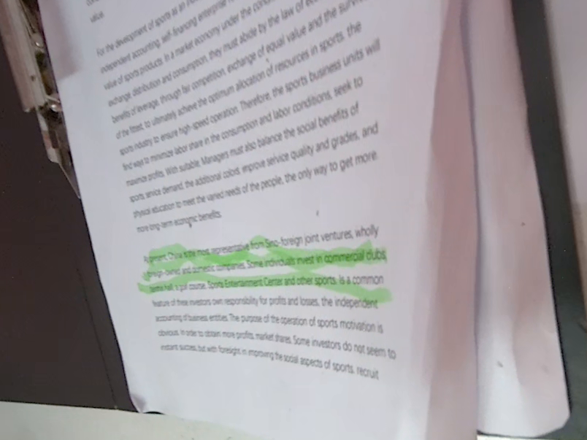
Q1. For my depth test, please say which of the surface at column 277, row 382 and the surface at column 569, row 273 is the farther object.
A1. The surface at column 277, row 382.

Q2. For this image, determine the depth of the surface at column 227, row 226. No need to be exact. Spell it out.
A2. Twenty-one centimetres.

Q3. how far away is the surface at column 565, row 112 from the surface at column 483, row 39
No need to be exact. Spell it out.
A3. Three centimetres.

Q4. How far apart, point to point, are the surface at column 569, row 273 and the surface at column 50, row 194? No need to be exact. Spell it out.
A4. Twenty-seven centimetres.

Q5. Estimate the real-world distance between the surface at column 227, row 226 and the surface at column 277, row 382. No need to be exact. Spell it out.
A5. Six centimetres.

